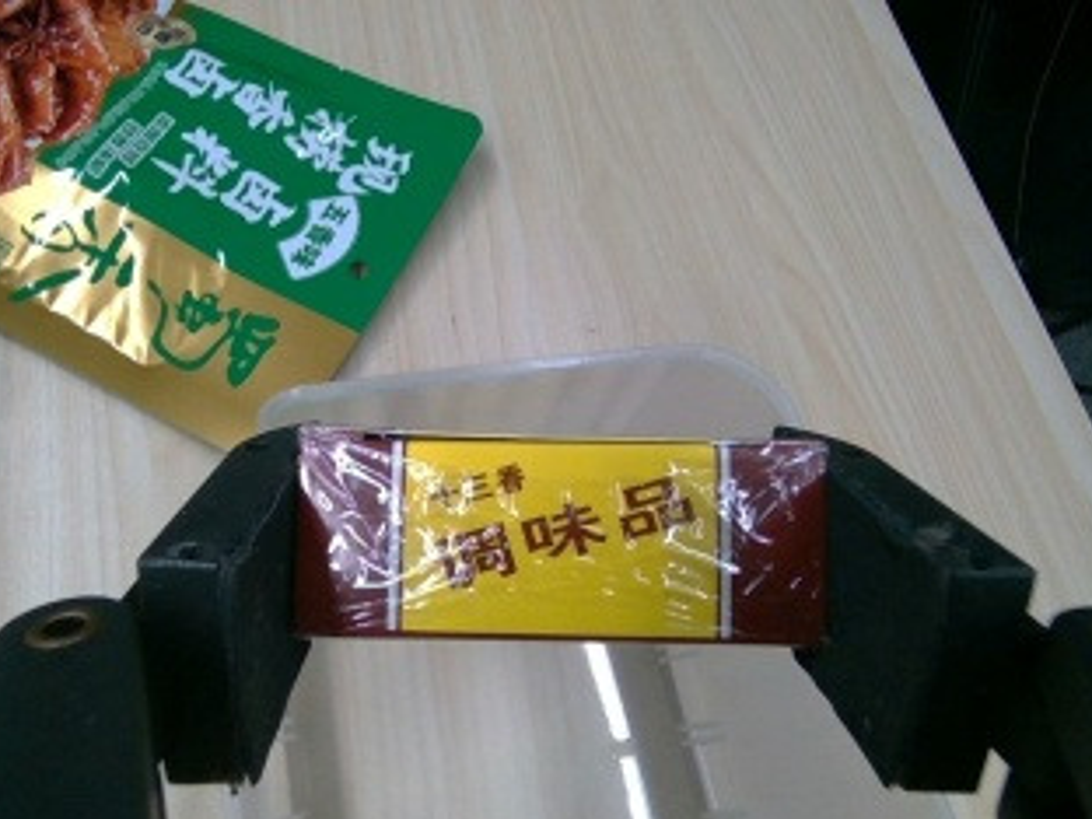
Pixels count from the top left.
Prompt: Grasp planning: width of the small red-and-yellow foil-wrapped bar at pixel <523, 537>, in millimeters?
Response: 21mm

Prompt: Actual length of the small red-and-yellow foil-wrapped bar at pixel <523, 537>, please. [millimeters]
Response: 57mm

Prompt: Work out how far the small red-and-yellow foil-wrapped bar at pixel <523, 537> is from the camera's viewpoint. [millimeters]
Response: 82mm

